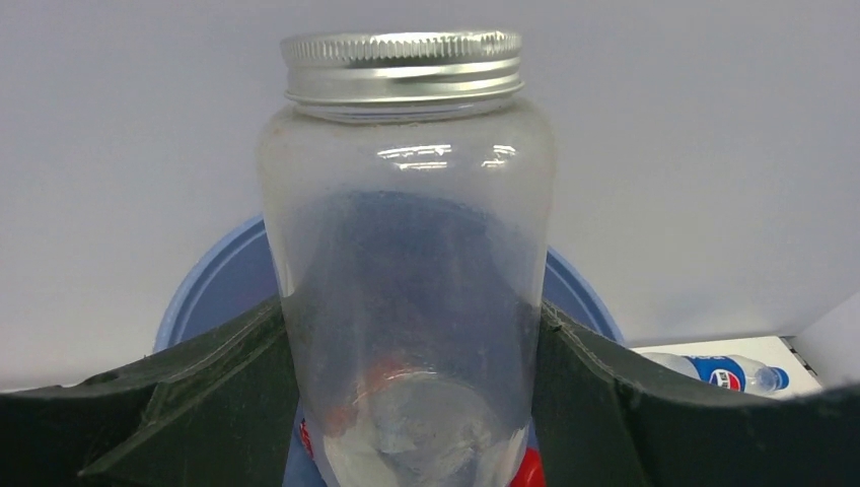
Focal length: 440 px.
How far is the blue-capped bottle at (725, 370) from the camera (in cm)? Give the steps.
Real span ≈ 18.6 cm
Edge pixels: (647, 353), (788, 384)
Apparent span = √((788 - 647)² + (384 - 353)²) = 144 px
Distance from the camera = focal length × real span / apparent span = 440 × 18.6 / 144 = 56.8 cm
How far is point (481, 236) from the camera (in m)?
0.091
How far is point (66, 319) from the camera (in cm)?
36.1
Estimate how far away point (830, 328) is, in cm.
67.5
